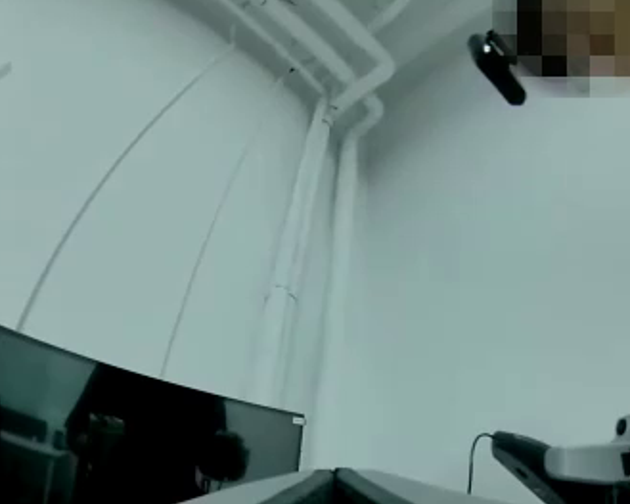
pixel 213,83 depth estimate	1.109 m
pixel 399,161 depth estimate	1.608 m
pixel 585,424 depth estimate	0.424 m
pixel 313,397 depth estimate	0.736 m
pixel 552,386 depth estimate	0.534 m
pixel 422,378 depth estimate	0.823 m
